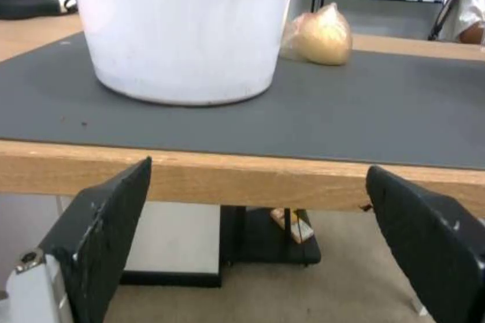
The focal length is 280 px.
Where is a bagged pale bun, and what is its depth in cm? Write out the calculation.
Position in the image: (322, 40)
Edges: (296, 50), (350, 28)
Apparent size = sqrt((350 - 296)^2 + (50 - 28)^2) = 58 px
True size: about 8.3 cm
Distance from the camera = focal length * true size / apparent size = 280 * 8.3 / 58 = 40.1 cm
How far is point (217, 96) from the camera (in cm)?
24.8
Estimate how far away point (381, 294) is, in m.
1.145
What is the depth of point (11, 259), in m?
1.017
